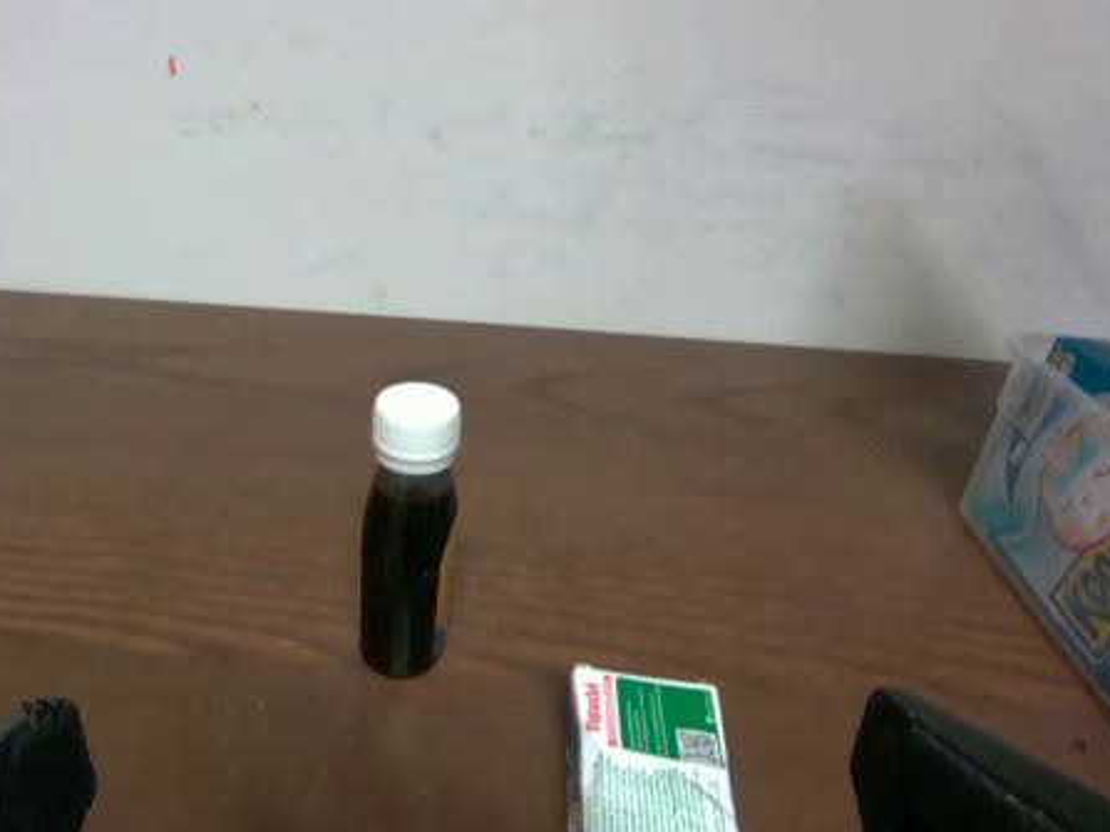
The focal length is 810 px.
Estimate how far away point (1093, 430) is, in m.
0.35
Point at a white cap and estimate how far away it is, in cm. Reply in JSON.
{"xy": [415, 406], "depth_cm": 27.2}
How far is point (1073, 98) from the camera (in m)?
0.52
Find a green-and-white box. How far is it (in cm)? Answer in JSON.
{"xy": [654, 830], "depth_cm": 23.4}
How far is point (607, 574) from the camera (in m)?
0.38
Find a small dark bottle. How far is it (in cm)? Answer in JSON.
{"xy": [410, 510], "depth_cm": 28.0}
